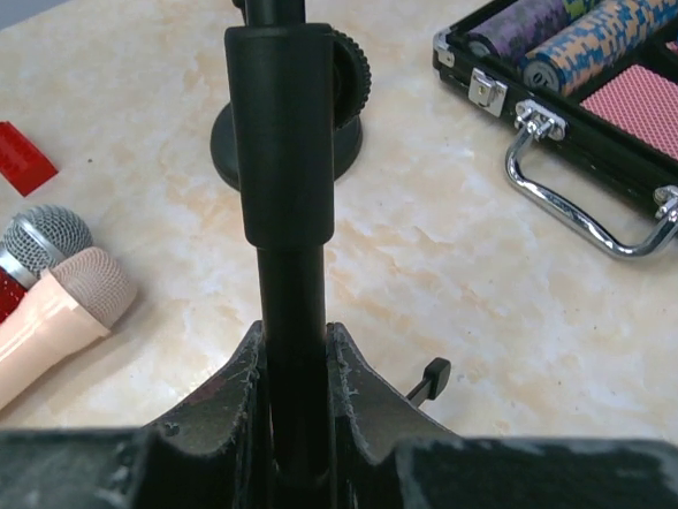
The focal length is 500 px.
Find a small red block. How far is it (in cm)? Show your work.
Location: (10, 152)
Endpoints: (0, 172), (30, 141)
Size in pixels = √((30 − 0)² + (172 − 141)²) = 43 px
True size ≈ 3.2 cm
Depth = focal length × true size / size in pixels = 500 × 3.2 / 43 = 37.2 cm
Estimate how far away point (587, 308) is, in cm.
27.0
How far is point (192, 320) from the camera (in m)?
0.297
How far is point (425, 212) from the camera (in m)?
0.317
